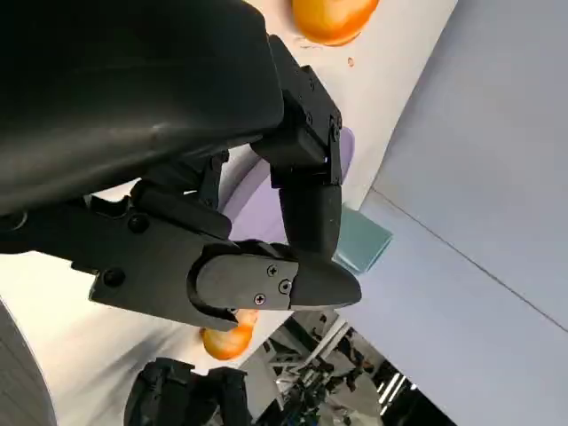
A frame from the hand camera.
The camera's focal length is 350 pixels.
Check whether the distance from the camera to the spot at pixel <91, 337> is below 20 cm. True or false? False
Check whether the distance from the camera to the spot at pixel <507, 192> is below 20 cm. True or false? False
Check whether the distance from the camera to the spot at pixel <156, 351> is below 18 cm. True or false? False
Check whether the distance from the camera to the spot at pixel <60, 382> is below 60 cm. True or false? True
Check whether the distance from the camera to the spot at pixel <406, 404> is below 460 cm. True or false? True
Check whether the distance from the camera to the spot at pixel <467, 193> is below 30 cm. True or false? False
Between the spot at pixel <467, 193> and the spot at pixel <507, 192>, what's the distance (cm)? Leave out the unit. 5.5
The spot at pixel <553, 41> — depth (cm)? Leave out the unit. 37.4
